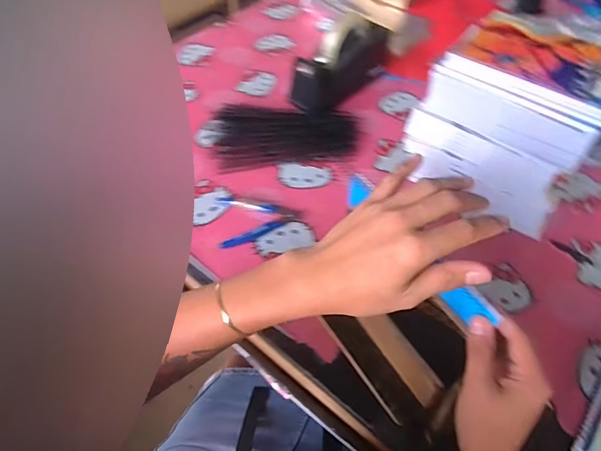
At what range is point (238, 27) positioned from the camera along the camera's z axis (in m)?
0.953

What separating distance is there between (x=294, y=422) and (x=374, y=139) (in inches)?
18.20

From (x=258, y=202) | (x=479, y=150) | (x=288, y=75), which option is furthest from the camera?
(x=288, y=75)

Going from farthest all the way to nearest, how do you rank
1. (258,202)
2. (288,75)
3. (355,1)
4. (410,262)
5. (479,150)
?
(355,1)
(288,75)
(258,202)
(479,150)
(410,262)

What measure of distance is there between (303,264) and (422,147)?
0.363m

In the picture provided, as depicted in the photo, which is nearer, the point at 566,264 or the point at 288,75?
the point at 566,264

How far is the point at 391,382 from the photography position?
46.0 cm

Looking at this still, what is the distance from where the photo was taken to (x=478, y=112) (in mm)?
541

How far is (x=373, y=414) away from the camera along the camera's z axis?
18.05 inches

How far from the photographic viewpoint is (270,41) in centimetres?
92.4

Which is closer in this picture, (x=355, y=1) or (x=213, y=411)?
(x=213, y=411)

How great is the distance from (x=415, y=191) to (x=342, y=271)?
0.278ft

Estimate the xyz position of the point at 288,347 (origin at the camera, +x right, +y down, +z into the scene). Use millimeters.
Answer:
(-14, 144, 503)

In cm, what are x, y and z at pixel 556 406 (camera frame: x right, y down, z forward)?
(27.8, 19.6, 45.6)

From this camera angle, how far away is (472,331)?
1.190 ft

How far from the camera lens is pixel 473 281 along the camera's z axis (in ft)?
0.986

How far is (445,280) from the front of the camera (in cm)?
30.2

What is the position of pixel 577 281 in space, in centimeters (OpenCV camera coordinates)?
(36.4, 7.4, 55.0)

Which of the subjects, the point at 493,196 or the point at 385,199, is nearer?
the point at 385,199

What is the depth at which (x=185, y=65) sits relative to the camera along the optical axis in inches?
33.70

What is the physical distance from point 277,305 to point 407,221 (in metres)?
0.113

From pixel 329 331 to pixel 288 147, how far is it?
33.2 cm

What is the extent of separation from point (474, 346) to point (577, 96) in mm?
312
